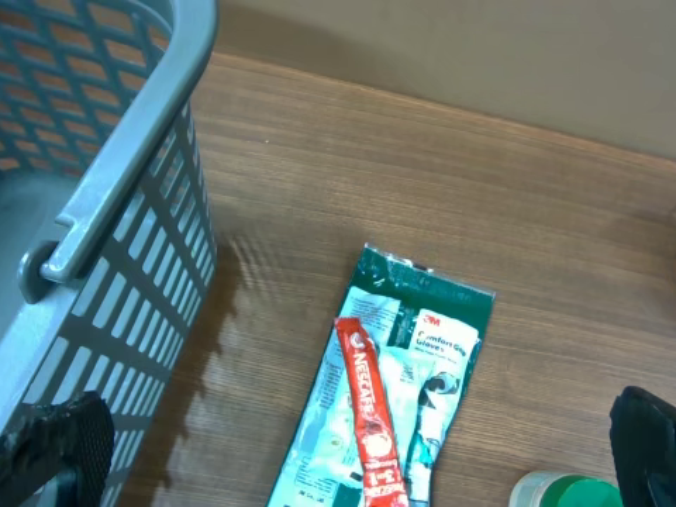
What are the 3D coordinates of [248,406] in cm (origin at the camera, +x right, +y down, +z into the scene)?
(-7.7, 13.4, 40.6)

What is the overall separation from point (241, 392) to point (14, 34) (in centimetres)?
31.3

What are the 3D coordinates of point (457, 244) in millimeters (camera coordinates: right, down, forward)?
(125, -10, 473)

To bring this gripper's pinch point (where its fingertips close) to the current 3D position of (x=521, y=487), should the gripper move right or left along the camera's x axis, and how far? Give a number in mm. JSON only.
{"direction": "right", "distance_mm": 146}

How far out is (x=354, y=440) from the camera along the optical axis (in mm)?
363

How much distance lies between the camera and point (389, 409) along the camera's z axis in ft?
1.206

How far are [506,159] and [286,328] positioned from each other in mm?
313

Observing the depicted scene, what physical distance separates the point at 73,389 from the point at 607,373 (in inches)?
17.32

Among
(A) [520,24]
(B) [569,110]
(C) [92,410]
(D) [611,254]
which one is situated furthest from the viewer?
(B) [569,110]

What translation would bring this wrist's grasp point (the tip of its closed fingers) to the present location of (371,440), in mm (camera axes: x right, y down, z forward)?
(20, 112, 260)

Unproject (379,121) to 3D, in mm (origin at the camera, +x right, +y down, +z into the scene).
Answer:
(49, -153, 529)

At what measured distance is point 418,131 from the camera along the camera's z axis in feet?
1.726

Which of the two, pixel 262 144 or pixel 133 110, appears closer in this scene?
pixel 133 110

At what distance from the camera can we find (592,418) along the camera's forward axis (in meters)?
0.408

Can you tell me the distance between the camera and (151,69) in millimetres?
303

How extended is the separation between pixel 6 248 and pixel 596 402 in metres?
0.573

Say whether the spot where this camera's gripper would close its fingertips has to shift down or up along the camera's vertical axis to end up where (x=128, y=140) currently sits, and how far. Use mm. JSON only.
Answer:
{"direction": "up", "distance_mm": 78}

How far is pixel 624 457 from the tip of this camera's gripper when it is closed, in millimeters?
52

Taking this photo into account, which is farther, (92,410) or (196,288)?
(196,288)

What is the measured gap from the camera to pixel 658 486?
0.078m

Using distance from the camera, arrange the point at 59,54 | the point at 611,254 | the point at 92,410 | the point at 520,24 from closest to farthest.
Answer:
the point at 92,410 < the point at 59,54 < the point at 520,24 < the point at 611,254

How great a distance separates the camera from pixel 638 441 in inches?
3.18

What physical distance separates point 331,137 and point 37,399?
1.297 feet

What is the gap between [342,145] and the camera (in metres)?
0.514

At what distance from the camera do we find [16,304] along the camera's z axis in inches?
16.81

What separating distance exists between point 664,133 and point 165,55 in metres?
0.541

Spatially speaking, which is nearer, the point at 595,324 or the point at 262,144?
the point at 595,324
